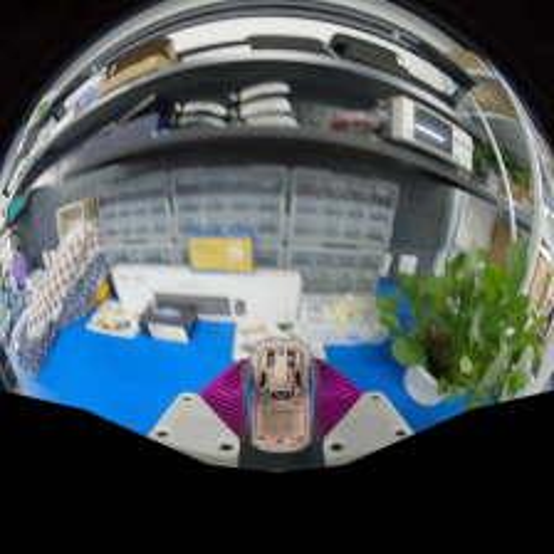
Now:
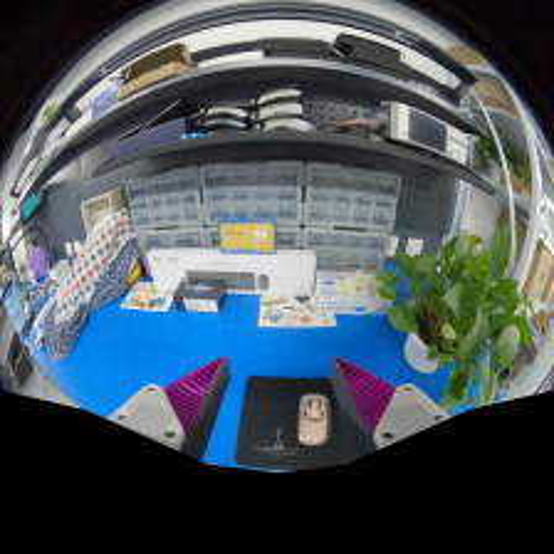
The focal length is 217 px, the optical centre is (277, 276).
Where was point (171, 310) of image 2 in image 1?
[137, 335]
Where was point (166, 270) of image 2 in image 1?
[133, 291]
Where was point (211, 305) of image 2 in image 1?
[179, 333]
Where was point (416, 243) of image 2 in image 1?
[410, 261]
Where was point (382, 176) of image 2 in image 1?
[377, 185]
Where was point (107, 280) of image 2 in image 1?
[74, 297]
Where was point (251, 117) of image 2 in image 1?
[231, 114]
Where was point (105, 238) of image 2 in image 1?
[73, 251]
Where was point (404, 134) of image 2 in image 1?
[409, 132]
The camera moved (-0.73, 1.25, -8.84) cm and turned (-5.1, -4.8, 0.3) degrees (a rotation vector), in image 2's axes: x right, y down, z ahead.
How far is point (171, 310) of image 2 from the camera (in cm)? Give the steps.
Match in image 1: (137, 335)
Lens distortion: too large to triangulate
Estimated depth ~ 60.7 cm
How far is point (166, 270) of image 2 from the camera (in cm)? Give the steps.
Match in image 1: (133, 291)
Lens distortion: too large to triangulate
Estimated depth ~ 64.4 cm
